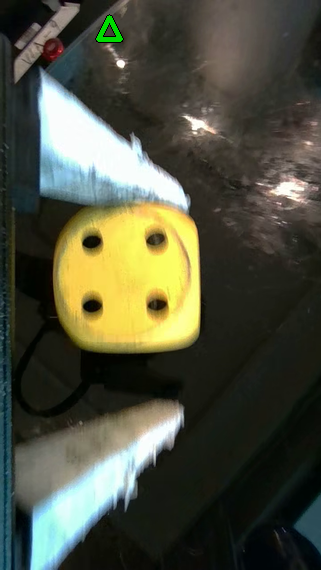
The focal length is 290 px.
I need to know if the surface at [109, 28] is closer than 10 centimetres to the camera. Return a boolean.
False

